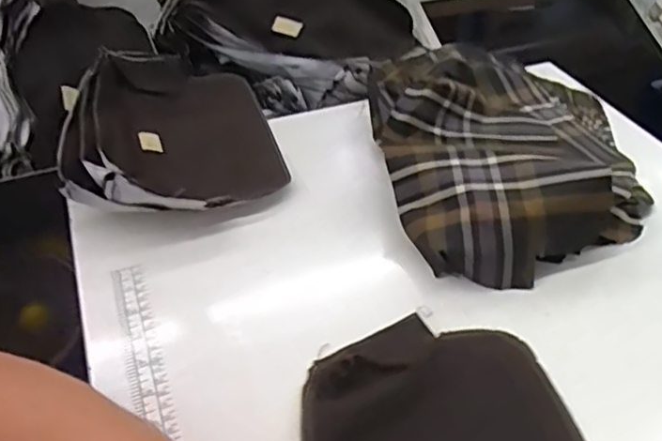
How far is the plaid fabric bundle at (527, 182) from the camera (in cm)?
54.8
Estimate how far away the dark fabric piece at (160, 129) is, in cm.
57.4
